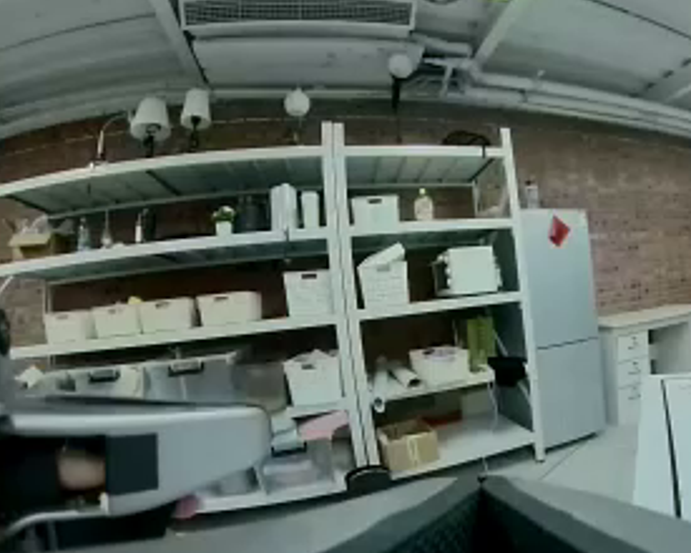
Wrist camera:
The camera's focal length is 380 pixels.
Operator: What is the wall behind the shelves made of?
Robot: Brick
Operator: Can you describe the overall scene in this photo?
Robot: The photo shows a room with brick walls and white metal shelving filled with white baskets, bins, bottles and other household items. Lamps stand on top of the shelves, and a tall two-door fridge stands to the right next to a white unit with drawers. Part of a grey and black device is in the foreground.
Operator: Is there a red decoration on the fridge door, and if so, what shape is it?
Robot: Yes, there is a red diamond-shaped decoration near the top of the door.
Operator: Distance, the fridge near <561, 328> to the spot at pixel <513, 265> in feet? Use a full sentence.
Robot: The actual distance between the fridge near <561, 328> and the spot at pixel <513, 265> is close to 1.6 feet.
